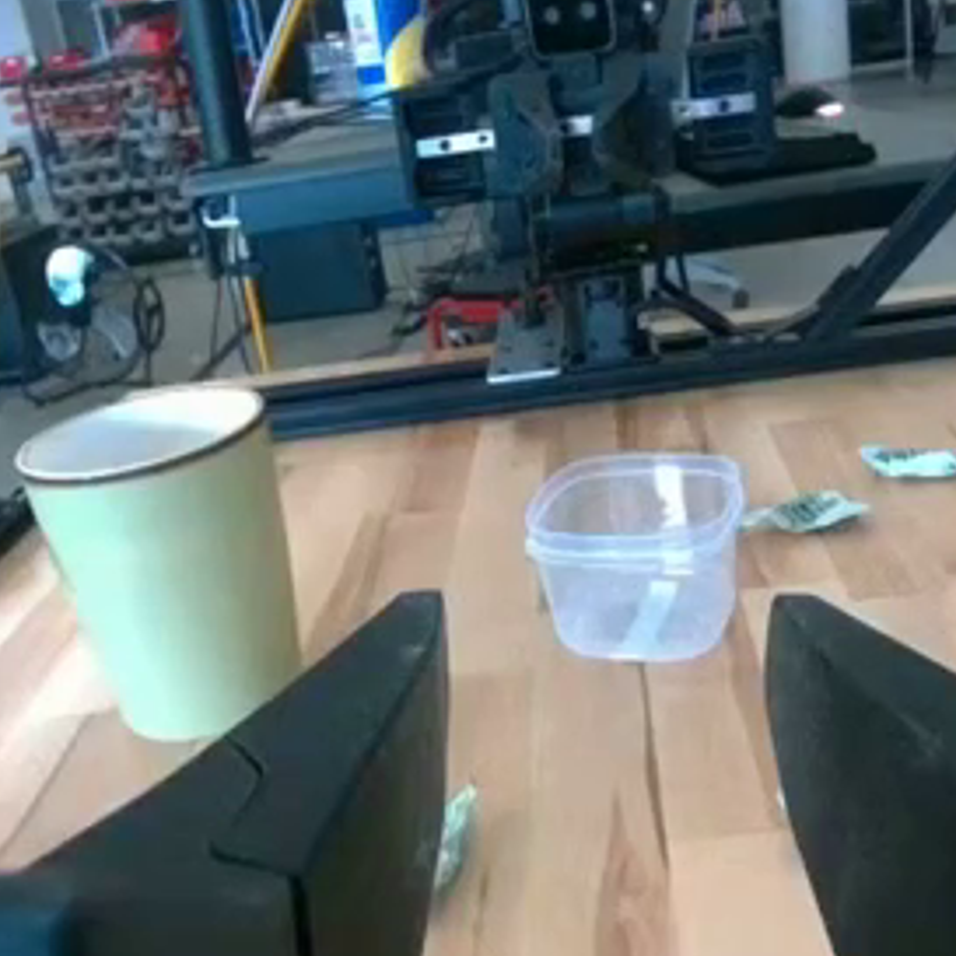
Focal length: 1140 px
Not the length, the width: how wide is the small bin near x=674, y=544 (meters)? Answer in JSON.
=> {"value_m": 0.075}
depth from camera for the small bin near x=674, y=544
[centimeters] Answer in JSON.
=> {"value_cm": 42.3}
